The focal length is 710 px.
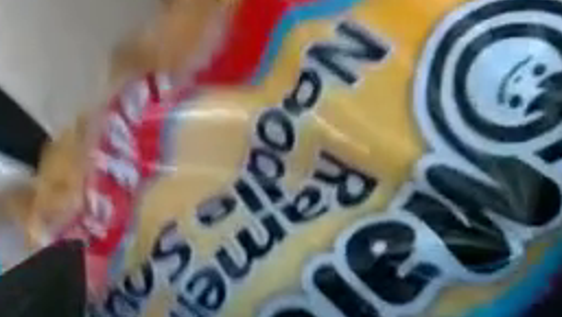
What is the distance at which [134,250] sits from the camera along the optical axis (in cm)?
9.6

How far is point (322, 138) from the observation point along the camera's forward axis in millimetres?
84

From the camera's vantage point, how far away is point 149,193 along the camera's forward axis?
0.097 metres

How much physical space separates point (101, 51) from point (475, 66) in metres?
0.132

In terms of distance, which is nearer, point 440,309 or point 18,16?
point 440,309

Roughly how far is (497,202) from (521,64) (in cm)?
1.4

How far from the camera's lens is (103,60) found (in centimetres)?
18.6

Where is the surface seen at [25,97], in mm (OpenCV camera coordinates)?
(-76, -18, 205)

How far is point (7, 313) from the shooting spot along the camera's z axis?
75 mm

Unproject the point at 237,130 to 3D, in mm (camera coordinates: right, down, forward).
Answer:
(-6, -4, 91)

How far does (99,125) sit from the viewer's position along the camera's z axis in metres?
0.107

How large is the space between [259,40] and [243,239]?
26 mm

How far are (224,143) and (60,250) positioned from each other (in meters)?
0.028

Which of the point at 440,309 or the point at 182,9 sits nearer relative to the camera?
the point at 440,309

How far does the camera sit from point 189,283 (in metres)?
0.090

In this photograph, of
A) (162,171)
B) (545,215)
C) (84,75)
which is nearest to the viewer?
(545,215)

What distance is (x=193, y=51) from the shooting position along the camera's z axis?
10.1 cm

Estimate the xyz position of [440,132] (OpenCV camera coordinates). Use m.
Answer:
(0.017, -0.003, 0.078)

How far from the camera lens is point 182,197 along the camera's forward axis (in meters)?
0.093

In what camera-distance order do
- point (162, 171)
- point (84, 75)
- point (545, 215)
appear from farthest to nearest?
point (84, 75), point (162, 171), point (545, 215)

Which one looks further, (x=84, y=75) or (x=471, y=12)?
(x=84, y=75)
